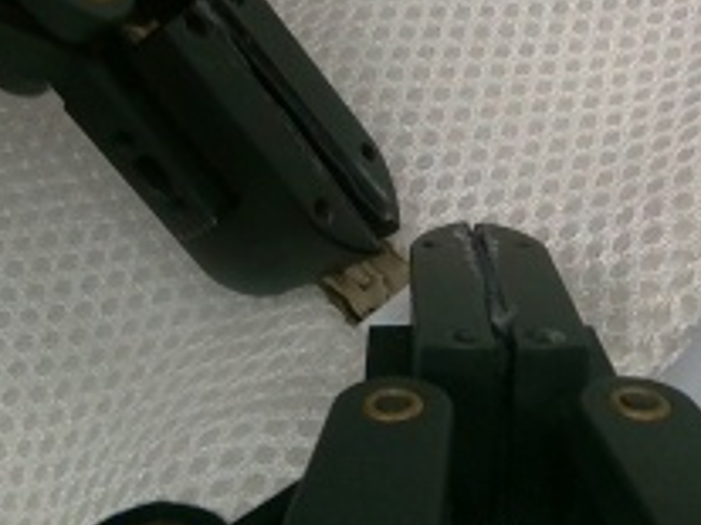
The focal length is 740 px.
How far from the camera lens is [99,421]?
105 mm

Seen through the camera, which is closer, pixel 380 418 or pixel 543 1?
pixel 380 418

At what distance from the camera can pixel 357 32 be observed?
0.121 m

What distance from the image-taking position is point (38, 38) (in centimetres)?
8.7

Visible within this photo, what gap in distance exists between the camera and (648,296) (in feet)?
0.299

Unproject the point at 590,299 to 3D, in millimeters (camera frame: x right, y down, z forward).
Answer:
(32, 5, 94)

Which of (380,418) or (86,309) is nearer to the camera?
(380,418)

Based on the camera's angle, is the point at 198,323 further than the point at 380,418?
Yes

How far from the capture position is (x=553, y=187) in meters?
0.103

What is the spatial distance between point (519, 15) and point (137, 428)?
8.5 centimetres

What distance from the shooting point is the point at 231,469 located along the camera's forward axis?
3.68 inches

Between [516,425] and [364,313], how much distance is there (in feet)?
0.103

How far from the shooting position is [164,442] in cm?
9.9

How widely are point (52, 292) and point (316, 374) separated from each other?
0.043 m

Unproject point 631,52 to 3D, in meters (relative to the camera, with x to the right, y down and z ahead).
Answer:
(0.044, -0.033, 0.111)

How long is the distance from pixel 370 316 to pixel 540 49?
52 mm

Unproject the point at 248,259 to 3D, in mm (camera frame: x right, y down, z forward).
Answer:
(-14, 0, 109)

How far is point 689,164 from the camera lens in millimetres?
96

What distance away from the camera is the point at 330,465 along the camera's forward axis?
61 millimetres

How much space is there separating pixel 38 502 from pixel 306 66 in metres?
0.071

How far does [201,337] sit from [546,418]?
5.3 centimetres
